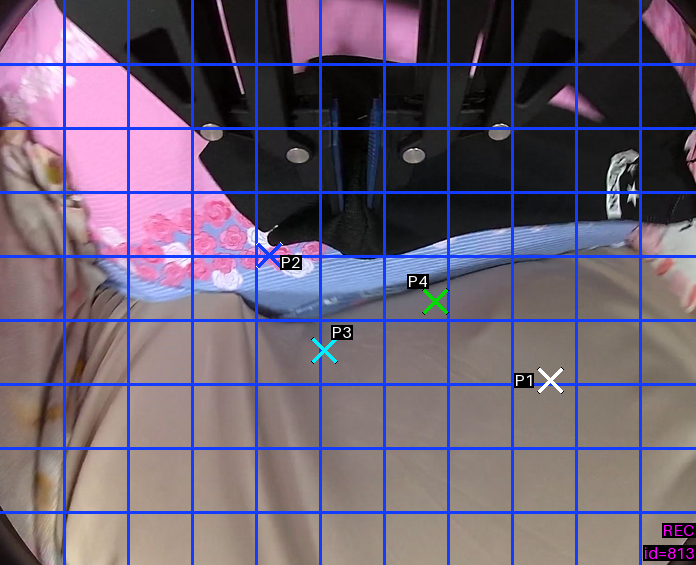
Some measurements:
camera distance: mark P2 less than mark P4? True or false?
True

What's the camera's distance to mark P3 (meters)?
That's 0.357 m.

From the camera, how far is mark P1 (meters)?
About 0.255 m from the camera.

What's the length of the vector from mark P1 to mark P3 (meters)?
My estimate is 0.291 m.

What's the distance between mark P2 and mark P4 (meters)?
About 0.244 m.

